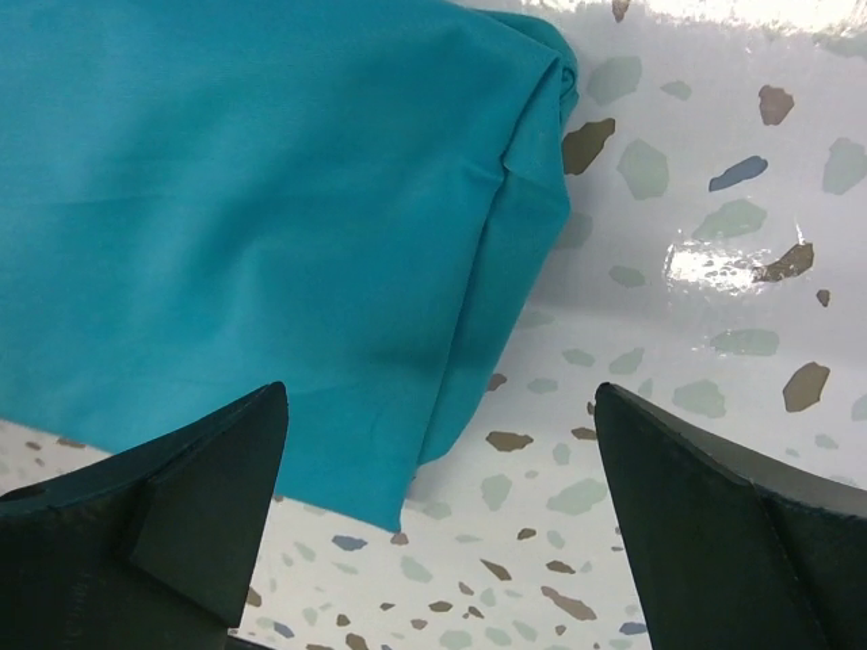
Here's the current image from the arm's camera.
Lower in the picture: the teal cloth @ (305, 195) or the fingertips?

The fingertips are lower in the picture.

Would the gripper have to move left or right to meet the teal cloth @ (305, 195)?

I'm going with left.

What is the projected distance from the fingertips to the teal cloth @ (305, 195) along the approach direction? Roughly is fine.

Approximately 6 centimeters.

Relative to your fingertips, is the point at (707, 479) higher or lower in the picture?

In the picture, the point at (707, 479) appears lower than the fingertips.

